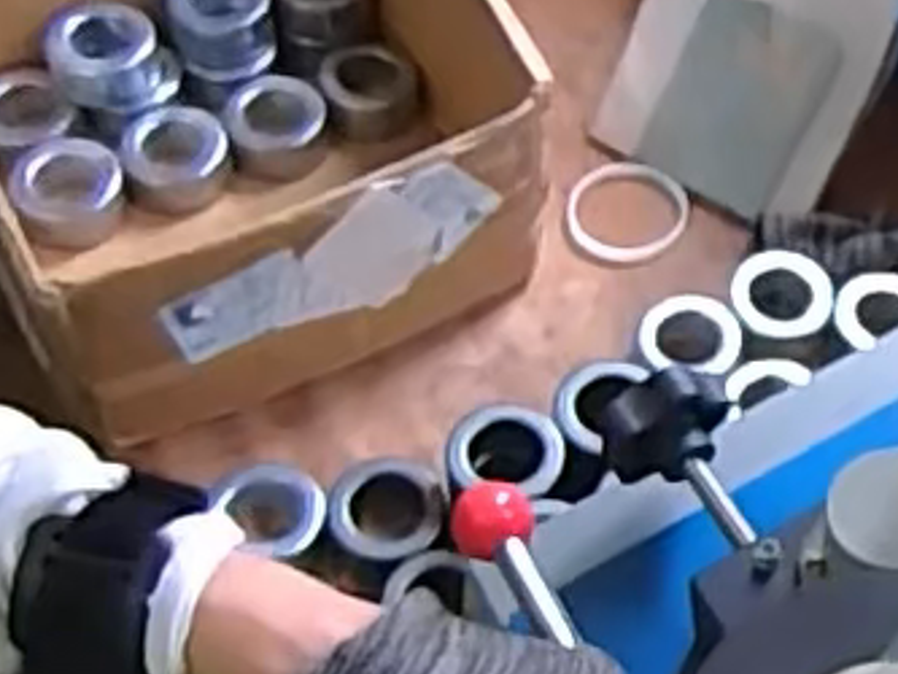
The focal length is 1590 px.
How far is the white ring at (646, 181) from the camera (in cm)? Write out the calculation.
Edge pixels: (562, 213), (691, 213)
Actual size ≈ 9.1 cm
Size in pixels = 691 − 562 = 129 px
Distance = focal length × actual size / size in pixels = 1590 × 9.1 / 129 = 112.2 cm
